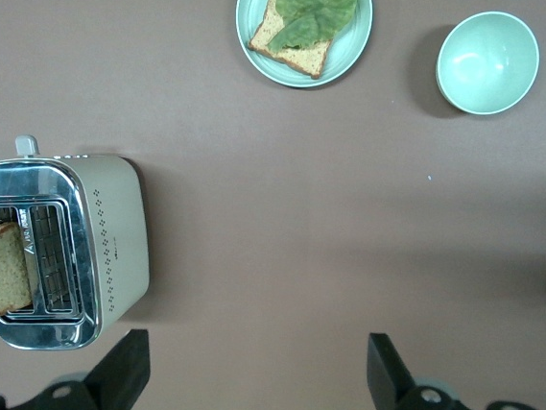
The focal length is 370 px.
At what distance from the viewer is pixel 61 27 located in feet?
1.957

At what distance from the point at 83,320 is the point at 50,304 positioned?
48mm

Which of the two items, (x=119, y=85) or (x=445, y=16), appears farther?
(x=119, y=85)

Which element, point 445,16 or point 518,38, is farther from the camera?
point 445,16

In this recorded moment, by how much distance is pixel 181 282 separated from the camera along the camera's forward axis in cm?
64.7

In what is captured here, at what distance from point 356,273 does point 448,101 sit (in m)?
0.300

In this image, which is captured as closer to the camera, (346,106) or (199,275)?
(346,106)

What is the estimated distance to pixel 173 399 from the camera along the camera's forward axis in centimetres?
68.5

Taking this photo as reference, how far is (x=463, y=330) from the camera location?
2.023ft

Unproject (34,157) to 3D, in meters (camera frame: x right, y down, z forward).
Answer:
(-0.317, -0.062, 0.499)

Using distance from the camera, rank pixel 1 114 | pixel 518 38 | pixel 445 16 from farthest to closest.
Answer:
pixel 1 114
pixel 445 16
pixel 518 38

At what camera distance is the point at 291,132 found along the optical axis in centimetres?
59.1

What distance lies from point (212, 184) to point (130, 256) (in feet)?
0.551

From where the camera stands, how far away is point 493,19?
0.505m

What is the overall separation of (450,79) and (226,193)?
38.4cm

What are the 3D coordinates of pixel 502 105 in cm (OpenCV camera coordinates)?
(32.9, -14.3, 52.4)

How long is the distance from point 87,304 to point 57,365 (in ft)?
1.068

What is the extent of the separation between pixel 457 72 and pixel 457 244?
26.7 centimetres

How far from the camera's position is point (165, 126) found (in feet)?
1.990

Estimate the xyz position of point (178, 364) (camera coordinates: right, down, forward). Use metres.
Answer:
(-0.173, 0.290, 0.673)

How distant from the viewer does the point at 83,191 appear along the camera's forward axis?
1.505 feet

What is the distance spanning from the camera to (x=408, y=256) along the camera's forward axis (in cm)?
60.5

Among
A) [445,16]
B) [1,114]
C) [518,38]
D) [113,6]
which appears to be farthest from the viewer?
[1,114]
